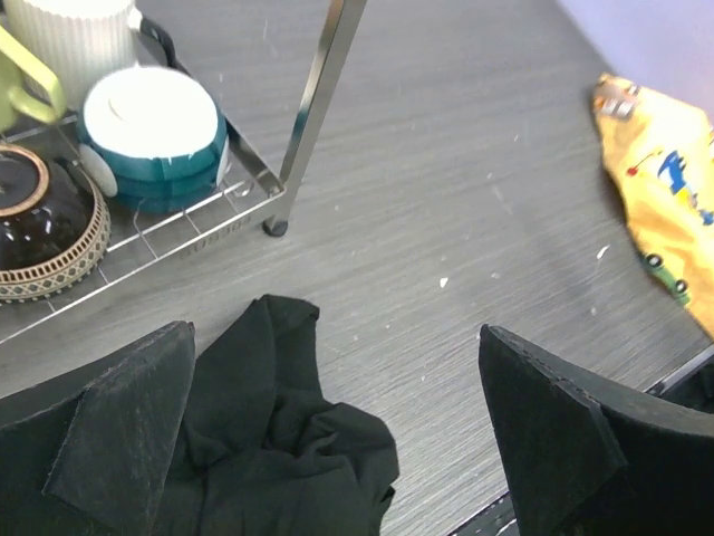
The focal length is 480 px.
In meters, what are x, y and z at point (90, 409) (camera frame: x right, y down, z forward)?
(-0.048, 0.026, 0.085)

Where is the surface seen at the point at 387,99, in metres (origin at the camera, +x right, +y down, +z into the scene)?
(0.037, -0.203, 0.585)

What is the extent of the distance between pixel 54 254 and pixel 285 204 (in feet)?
0.604

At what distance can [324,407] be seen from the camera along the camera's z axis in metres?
0.359

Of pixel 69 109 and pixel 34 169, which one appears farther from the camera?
pixel 69 109

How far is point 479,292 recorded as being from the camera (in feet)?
1.637

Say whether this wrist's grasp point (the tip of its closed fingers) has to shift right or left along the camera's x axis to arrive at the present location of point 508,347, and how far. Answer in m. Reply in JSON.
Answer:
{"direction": "right", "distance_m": 0.045}

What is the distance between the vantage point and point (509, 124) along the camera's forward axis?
0.640m

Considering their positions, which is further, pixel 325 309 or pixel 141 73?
pixel 325 309

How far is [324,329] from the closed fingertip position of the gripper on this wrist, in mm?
279

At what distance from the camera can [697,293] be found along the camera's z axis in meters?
0.587

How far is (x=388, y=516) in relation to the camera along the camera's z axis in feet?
1.223

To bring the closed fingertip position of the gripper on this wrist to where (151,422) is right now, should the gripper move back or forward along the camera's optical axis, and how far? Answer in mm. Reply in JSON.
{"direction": "back", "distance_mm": 38}

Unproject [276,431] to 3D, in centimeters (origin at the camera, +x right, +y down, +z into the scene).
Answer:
(-5.6, 11.3, 33.1)

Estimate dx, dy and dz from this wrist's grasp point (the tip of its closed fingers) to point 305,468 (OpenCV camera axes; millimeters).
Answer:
(-23, 96, 126)

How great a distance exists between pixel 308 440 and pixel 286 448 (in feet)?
0.057

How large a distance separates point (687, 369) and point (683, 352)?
2.0cm

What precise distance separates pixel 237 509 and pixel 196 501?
0.024m

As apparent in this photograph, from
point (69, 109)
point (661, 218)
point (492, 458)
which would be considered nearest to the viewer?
point (69, 109)

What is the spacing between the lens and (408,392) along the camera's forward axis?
42.4cm

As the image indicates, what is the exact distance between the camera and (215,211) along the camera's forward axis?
0.437 m

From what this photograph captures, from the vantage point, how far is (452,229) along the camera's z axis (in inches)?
20.68

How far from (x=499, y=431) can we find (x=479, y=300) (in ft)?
1.229

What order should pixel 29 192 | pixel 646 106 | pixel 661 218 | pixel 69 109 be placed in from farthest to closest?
1. pixel 646 106
2. pixel 661 218
3. pixel 69 109
4. pixel 29 192

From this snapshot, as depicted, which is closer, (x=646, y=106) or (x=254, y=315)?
(x=254, y=315)

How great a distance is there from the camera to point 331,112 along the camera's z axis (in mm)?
546

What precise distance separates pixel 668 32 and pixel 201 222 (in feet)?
2.476
